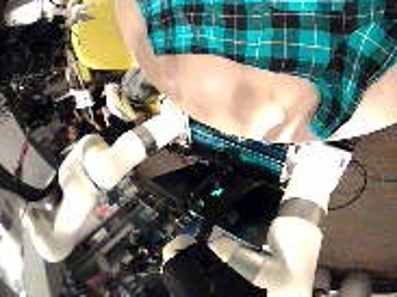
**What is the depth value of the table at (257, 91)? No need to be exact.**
26 cm

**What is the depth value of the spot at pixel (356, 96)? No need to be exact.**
14 cm

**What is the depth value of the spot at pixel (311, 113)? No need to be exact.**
22 cm

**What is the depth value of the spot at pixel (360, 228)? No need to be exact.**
102 cm

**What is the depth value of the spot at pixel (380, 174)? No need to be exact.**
68 cm

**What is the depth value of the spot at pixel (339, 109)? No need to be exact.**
17 cm

